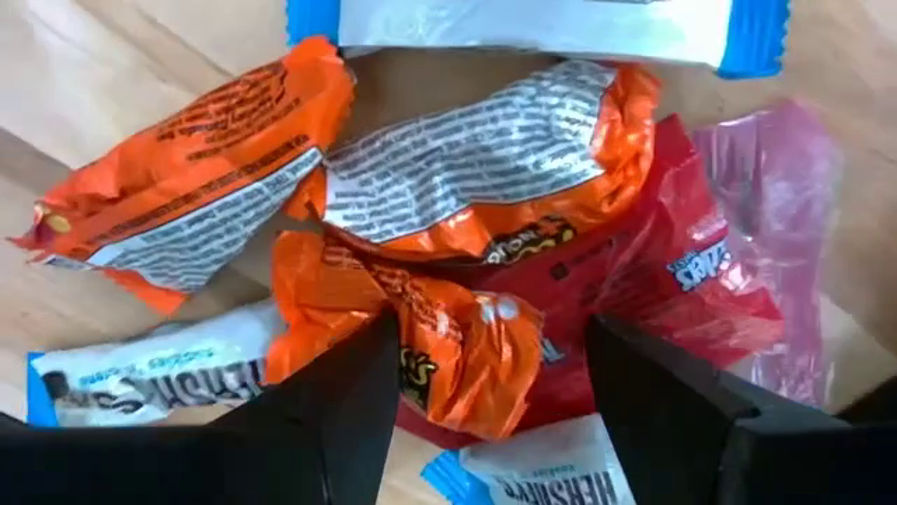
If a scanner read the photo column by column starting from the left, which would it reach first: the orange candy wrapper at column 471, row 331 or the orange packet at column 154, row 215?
The orange packet

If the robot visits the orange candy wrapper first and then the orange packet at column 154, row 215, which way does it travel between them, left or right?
Left

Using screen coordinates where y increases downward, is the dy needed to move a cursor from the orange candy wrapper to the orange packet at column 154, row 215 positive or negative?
Negative

